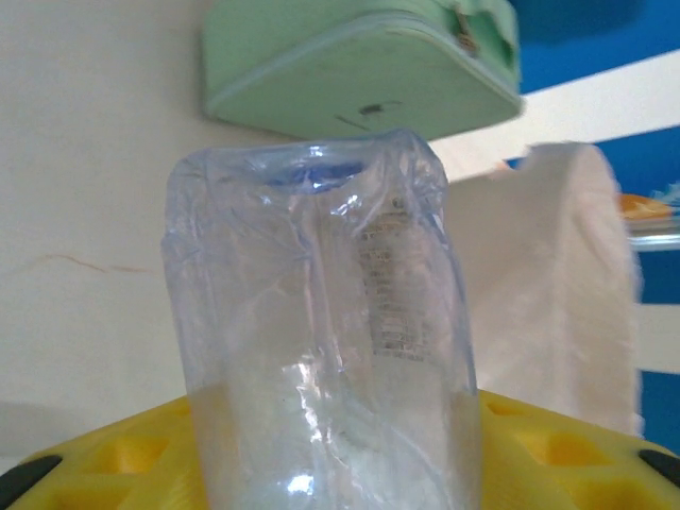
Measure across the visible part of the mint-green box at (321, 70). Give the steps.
Actual size ≈ 27.7 cm
Opposite edges: (203, 70), (517, 70)
Size in the image = 517 − 203 = 314 px
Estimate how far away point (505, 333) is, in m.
0.185
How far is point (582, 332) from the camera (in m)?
0.390
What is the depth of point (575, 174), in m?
0.219
